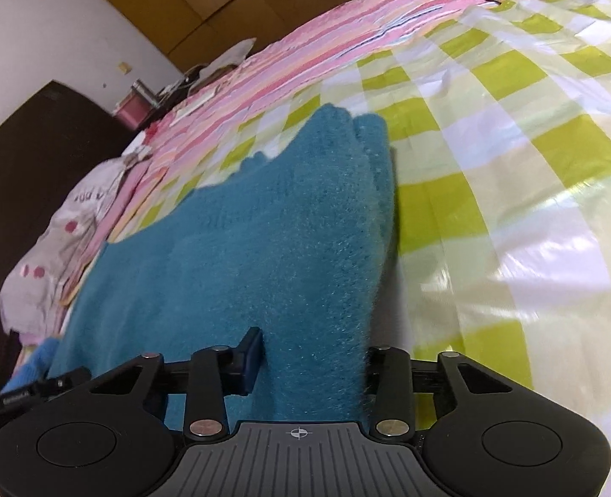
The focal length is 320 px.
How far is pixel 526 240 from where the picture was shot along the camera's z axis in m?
0.138

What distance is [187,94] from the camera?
1.313m

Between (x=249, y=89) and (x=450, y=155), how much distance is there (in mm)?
614

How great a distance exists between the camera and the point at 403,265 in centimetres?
17.4

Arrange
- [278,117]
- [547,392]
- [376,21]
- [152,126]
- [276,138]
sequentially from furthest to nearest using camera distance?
1. [152,126]
2. [376,21]
3. [278,117]
4. [276,138]
5. [547,392]

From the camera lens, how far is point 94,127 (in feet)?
3.774

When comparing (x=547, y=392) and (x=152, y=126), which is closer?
(x=547, y=392)

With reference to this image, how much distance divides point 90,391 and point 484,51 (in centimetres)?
37.2

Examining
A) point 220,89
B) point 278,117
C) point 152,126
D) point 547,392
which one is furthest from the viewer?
point 152,126

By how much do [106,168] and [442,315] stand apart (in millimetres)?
999

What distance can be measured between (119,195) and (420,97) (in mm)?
837

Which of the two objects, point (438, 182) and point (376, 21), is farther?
point (376, 21)

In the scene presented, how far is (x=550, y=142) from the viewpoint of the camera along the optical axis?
0.151 metres

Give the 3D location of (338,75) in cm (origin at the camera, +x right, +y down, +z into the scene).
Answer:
(4.7, -24.5, 40.3)

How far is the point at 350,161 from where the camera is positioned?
200mm

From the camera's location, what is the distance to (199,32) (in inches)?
68.30

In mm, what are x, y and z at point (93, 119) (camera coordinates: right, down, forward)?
(-982, -612, 1156)

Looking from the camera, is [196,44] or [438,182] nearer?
[438,182]

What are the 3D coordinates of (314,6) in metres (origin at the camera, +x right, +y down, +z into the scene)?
(0.067, -1.524, 1.586)

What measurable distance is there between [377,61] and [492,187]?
298 millimetres

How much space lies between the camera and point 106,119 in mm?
1216

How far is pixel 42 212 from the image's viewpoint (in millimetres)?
868

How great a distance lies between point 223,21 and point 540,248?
2.259 meters
